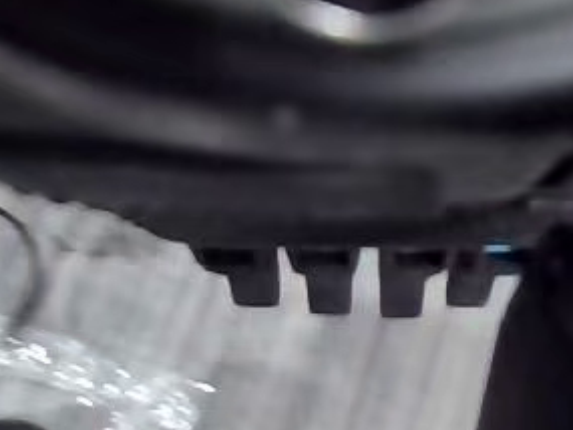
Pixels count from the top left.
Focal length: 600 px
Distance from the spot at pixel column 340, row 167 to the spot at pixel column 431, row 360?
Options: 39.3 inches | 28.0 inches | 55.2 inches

28.0 inches

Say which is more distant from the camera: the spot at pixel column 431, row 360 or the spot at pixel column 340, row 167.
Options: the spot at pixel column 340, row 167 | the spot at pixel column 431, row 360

the spot at pixel column 431, row 360

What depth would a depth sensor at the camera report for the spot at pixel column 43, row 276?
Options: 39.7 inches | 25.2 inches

25.2 inches

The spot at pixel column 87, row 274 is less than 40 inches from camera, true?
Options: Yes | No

Yes

